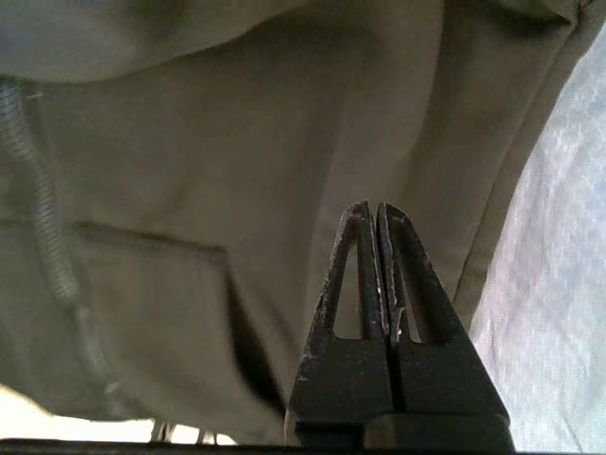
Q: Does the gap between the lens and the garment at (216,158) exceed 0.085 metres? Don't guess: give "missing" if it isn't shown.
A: yes
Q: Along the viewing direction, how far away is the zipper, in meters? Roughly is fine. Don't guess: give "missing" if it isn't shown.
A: From the look of it, the zipper is 0.21 metres from the camera.
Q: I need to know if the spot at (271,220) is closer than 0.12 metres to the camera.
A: no
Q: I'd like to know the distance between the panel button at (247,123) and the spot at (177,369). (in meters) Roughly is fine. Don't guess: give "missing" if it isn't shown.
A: missing
